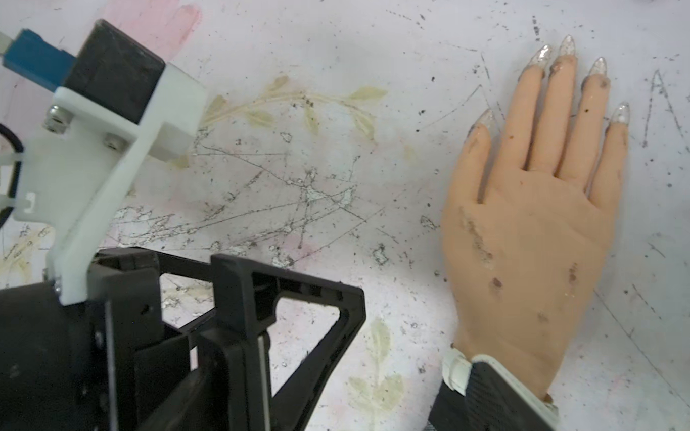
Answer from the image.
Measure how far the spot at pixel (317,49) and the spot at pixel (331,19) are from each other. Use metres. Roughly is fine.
That's roughly 0.03 m.
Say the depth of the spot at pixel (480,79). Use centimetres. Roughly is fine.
24 cm.
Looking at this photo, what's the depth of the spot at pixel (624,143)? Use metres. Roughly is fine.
The camera is 0.20 m from the spot at pixel (624,143).
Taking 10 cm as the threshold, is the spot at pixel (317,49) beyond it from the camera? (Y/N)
Y
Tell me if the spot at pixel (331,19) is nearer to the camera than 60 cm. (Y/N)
Y
